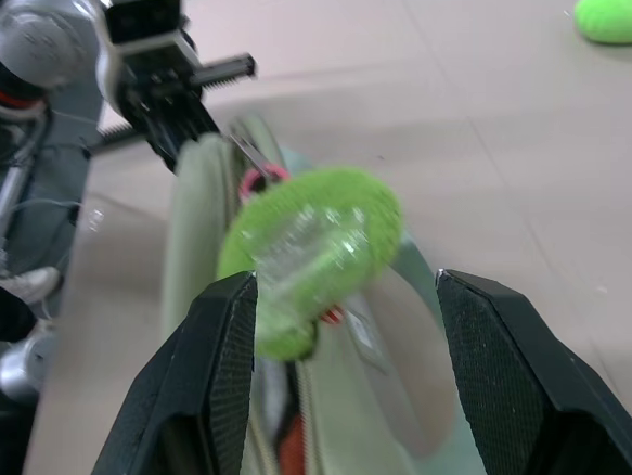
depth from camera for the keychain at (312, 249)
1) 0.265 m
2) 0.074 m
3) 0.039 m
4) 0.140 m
4
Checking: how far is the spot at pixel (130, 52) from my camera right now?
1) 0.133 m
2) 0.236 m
2
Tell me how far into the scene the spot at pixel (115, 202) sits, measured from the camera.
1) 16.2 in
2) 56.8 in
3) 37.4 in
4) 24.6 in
1
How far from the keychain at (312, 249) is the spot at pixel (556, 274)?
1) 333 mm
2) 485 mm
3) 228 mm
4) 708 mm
3
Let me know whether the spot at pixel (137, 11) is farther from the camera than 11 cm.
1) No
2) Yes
2
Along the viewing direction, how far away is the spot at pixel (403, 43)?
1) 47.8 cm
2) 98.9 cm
1
